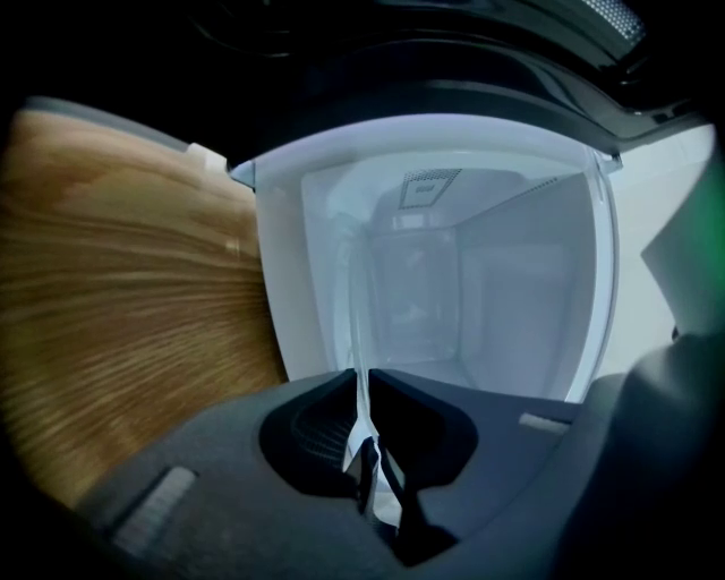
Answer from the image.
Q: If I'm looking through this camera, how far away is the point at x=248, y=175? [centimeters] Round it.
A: 7 cm
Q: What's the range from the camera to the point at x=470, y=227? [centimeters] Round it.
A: 24 cm
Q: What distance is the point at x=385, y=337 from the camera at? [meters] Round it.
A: 0.33 m
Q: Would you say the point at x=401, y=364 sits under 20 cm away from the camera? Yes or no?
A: No
